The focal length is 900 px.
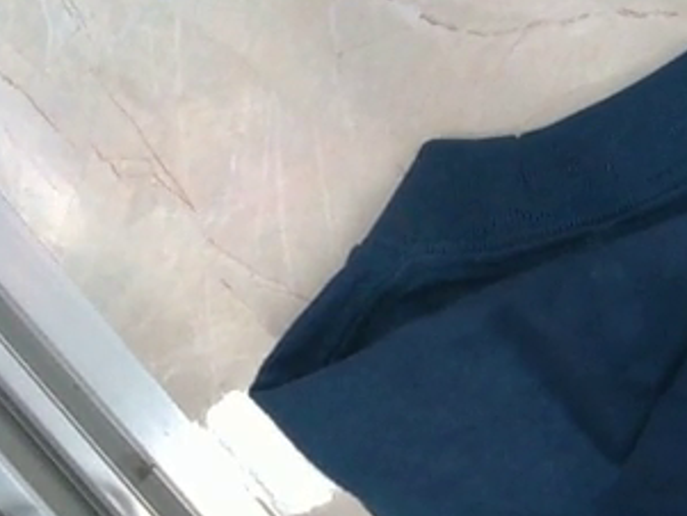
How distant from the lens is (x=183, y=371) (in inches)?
8.19

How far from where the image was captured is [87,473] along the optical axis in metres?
0.231

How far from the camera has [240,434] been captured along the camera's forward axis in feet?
0.672

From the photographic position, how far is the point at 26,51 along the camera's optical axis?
0.712 feet

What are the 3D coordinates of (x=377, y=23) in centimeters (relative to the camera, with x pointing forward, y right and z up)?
(20.0, 0.8, 5.0)

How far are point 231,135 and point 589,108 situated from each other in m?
0.078

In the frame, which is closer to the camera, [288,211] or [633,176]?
[633,176]

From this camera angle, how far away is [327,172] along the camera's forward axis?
0.202 m

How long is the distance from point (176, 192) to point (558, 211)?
85 mm

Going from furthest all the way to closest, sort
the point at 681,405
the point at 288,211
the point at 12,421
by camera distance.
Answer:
the point at 12,421 → the point at 288,211 → the point at 681,405

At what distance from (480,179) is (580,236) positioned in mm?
24

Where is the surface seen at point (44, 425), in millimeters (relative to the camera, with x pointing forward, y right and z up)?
(232, -75, -43)

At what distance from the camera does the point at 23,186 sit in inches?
8.53

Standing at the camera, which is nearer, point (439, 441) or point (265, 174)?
point (439, 441)

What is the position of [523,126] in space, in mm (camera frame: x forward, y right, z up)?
(193, 39, 28)

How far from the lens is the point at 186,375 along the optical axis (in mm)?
208

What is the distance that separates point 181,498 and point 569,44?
5.65 inches

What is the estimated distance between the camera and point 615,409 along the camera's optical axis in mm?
181

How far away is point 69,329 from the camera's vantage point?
226 mm

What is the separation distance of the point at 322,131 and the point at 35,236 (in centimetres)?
7.1

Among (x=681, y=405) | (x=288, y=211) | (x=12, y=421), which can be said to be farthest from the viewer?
(x=12, y=421)

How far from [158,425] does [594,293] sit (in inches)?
4.42

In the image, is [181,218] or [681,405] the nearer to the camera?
[681,405]
